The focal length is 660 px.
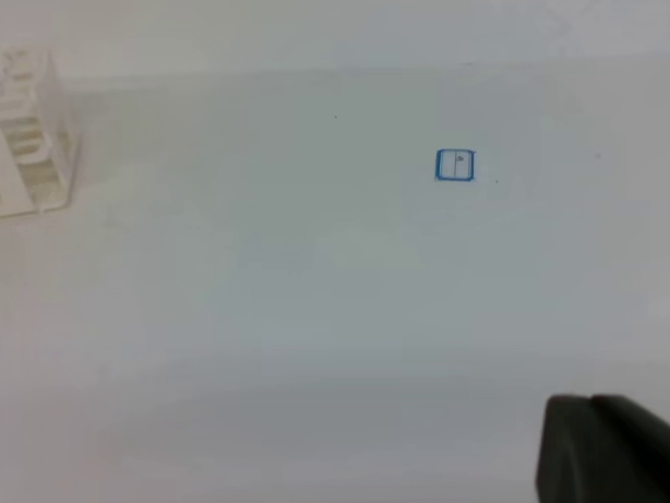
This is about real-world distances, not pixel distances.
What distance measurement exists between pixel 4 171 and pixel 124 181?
0.244 feet

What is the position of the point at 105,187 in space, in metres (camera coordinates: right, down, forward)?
(-0.151, -0.042, 0.437)

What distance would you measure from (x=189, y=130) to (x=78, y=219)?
0.12 meters

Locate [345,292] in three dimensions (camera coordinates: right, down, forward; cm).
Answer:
(0.6, 2.3, 36.7)

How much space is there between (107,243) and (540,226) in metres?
0.26

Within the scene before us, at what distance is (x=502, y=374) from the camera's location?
32.6cm

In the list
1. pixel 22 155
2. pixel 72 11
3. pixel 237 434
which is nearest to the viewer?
pixel 237 434

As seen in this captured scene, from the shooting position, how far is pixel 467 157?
47.7 centimetres

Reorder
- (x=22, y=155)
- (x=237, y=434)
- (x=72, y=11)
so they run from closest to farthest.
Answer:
1. (x=237, y=434)
2. (x=22, y=155)
3. (x=72, y=11)

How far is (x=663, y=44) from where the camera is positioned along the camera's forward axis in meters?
0.60

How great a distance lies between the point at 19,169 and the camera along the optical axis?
1.297 feet

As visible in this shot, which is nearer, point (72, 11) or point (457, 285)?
point (457, 285)

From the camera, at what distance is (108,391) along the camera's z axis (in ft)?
1.02

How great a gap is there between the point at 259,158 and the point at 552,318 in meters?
0.23

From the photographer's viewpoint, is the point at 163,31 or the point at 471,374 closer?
the point at 471,374

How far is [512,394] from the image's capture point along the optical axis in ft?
1.04

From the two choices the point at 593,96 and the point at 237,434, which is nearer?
the point at 237,434

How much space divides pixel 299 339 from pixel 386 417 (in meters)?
0.06

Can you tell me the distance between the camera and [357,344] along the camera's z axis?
337mm

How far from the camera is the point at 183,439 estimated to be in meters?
0.29

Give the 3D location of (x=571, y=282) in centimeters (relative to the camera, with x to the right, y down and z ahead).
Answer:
(13.3, 1.7, 37.9)

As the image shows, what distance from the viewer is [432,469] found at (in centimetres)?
28.4

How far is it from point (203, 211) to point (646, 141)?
1.072 ft
